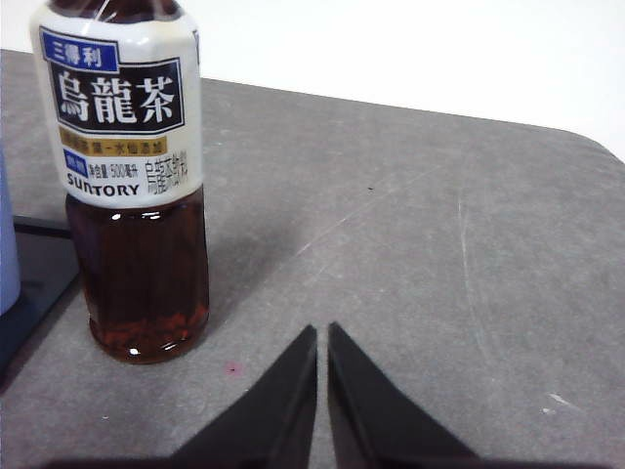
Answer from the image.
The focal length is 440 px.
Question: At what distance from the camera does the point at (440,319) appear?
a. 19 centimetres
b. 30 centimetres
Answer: b.

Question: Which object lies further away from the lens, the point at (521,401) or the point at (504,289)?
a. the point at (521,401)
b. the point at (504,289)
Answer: b.

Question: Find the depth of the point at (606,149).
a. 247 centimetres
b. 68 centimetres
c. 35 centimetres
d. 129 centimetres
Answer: b.

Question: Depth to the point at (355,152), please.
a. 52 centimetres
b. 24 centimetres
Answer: a.

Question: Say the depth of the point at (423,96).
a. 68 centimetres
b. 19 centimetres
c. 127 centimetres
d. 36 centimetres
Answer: a.

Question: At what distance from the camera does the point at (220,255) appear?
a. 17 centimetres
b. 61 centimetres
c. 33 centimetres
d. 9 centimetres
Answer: c.

